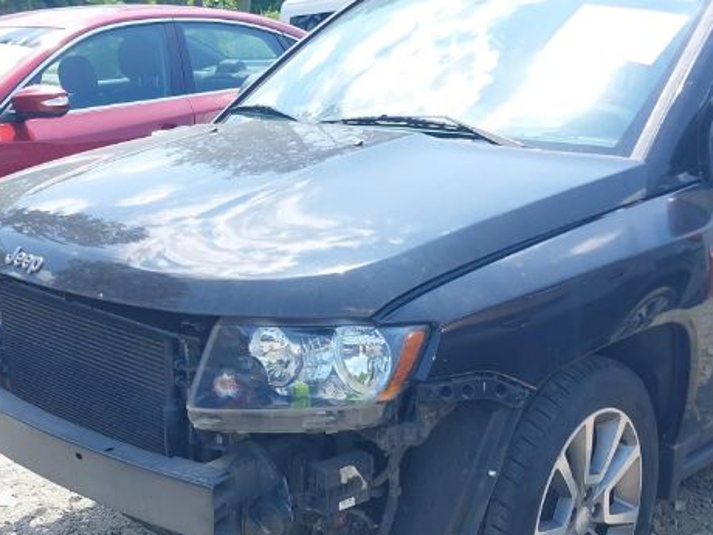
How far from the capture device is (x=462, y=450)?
2.53m

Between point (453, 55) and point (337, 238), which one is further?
point (453, 55)

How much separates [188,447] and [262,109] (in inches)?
70.4

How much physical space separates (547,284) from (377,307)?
1.56 ft

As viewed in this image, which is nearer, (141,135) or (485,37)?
(485,37)

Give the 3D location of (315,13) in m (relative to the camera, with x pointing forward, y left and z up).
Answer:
(16.47, 0.63, 3.79)

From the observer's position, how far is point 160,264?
2540 mm

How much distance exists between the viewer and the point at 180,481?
7.89 feet

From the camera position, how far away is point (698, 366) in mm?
3244

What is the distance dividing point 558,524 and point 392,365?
793 mm

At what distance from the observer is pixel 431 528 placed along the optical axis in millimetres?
2515

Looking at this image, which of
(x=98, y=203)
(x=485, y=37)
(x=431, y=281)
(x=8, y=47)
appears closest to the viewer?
(x=431, y=281)

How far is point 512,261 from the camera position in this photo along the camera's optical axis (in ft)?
8.57

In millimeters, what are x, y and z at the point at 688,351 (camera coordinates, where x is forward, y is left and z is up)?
(3205, -956, -246)

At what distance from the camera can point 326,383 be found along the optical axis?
2.38m

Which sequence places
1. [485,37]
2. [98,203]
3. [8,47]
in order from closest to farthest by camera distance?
[98,203] → [485,37] → [8,47]

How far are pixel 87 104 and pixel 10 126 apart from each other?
54cm

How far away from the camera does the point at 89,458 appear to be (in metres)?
2.62

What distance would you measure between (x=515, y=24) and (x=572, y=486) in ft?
5.27

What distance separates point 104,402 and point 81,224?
48 cm

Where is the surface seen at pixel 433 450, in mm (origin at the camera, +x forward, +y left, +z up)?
(2539, -180, -431)

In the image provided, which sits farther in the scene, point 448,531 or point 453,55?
point 453,55

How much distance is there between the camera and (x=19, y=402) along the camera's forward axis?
2923 millimetres
